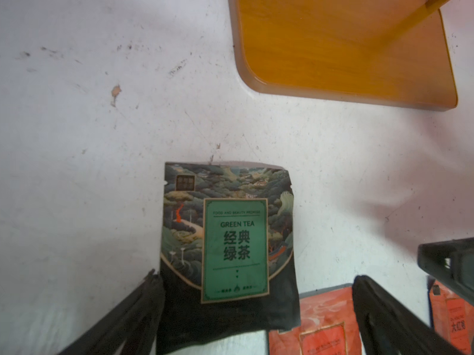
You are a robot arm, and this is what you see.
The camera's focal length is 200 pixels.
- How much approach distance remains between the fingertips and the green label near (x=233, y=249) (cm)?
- about 1.9 cm
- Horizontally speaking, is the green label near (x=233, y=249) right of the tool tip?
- no
